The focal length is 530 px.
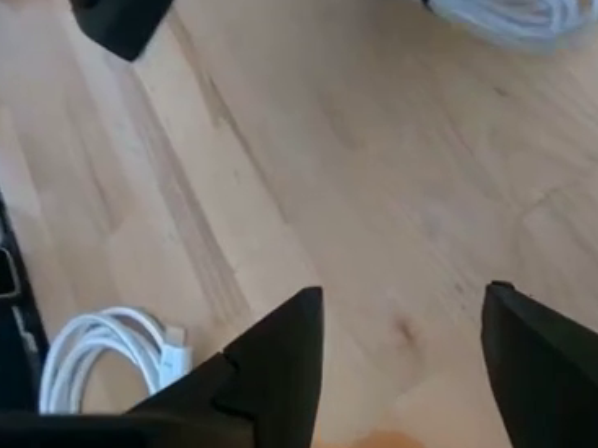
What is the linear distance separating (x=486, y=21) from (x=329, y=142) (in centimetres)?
8.8

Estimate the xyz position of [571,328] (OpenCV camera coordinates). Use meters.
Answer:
(0.042, 0.016, 0.078)

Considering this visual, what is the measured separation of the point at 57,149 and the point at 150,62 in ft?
0.38

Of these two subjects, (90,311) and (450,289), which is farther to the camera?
(90,311)

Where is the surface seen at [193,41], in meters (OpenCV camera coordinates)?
(-0.061, -0.108, 0.315)

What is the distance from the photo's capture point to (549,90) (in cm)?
18.9

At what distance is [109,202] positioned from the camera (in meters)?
0.36

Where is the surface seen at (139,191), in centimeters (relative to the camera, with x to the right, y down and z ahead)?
(-10.0, -2.1, 34.4)

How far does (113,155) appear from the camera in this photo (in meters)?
0.36

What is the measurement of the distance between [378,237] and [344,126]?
55mm

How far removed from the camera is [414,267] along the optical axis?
0.733 ft

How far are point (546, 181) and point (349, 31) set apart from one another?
0.383 ft

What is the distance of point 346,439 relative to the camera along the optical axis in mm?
244

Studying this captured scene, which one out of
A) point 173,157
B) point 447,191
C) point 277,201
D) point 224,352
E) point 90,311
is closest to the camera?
point 224,352

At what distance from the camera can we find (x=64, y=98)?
1.319 feet

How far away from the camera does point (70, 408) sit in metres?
0.37

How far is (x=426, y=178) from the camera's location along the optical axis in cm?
22.1

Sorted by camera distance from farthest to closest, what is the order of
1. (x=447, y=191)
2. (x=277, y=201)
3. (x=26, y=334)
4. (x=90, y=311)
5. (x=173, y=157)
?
1. (x=26, y=334)
2. (x=90, y=311)
3. (x=173, y=157)
4. (x=277, y=201)
5. (x=447, y=191)

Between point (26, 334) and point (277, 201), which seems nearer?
point (277, 201)

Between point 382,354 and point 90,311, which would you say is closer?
point 382,354

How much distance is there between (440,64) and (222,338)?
0.18 metres

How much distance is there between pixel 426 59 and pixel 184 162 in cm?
15.8

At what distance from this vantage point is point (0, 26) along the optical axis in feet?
1.53
